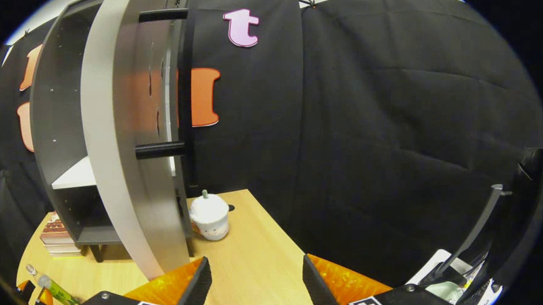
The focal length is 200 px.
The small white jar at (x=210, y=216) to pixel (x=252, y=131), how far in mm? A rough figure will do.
605
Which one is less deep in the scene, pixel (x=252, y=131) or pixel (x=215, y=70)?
pixel (x=215, y=70)
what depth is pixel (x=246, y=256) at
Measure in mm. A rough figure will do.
579
